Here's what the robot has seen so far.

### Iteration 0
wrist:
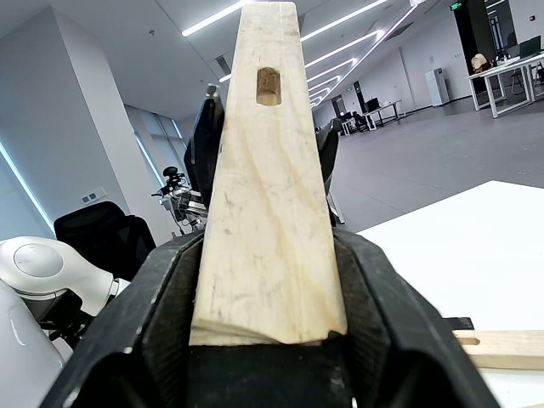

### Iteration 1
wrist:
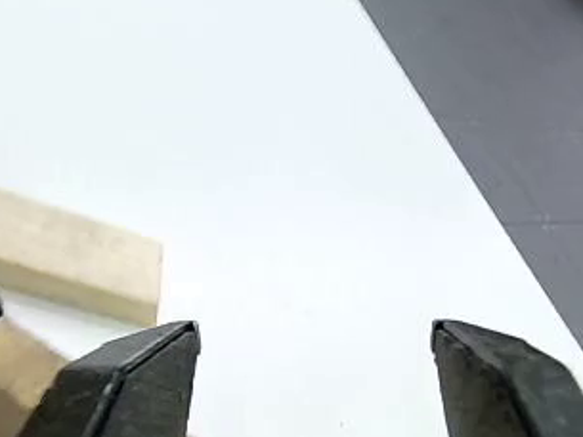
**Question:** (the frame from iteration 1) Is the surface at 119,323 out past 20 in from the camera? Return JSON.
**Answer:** {"value": false}

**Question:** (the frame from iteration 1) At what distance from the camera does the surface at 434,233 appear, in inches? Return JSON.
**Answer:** {"value_in": 14.5}

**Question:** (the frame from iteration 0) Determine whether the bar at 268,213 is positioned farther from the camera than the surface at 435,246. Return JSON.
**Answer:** {"value": false}

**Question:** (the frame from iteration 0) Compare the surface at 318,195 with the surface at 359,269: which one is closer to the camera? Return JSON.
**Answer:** {"value": "surface at 359,269"}

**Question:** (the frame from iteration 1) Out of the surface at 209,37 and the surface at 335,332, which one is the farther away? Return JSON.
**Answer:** {"value": "surface at 209,37"}

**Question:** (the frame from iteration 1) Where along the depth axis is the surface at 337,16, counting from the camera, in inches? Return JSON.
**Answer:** {"value_in": 19.8}

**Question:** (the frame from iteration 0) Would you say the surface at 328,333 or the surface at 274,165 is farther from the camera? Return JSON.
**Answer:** {"value": "surface at 274,165"}

